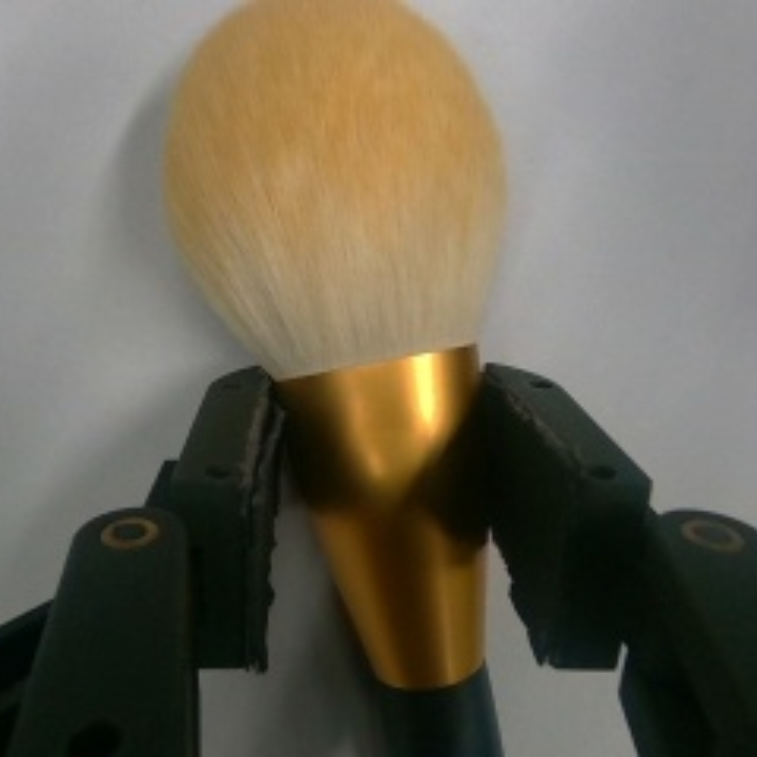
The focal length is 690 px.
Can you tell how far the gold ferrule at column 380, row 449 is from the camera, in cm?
7.9 cm
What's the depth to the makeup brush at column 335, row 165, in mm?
70 mm
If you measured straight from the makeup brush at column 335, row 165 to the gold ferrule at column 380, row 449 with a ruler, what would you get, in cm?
3.2 cm
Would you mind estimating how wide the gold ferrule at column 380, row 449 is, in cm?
2.0 cm
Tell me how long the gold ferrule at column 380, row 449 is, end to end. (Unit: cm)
3.9 cm
